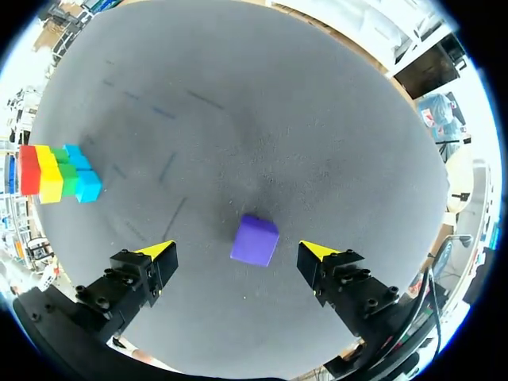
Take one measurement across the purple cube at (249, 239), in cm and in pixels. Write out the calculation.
Actual size ≈ 3.1 cm
Endpoints: (235, 234), (275, 248)
Size in pixels = sqrt((275 - 235)^2 + (248 - 234)^2) = 42 px
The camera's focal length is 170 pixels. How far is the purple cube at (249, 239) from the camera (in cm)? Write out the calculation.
Depth = focal length * actual size / size in pixels = 170 * 3.1 / 42 = 12.5 cm
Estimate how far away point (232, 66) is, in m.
0.142
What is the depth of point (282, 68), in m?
0.138
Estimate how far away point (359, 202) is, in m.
0.138
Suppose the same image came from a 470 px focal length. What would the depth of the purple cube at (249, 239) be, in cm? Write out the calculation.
Depth = focal length * actual size / size in pixels = 470 * 3.1 / 42 = 34.7 cm
